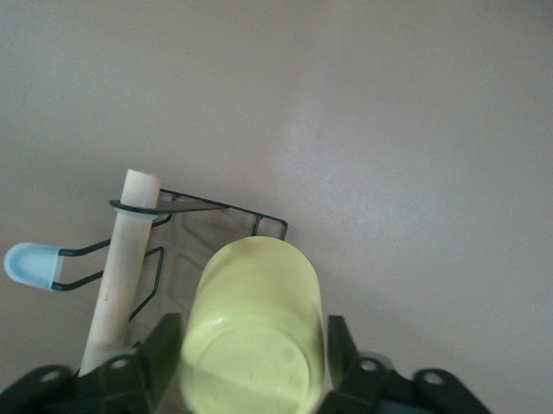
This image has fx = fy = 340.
Compute the distance between the fingertips and the small yellow plastic cup at (256, 331). In mm, please.

44

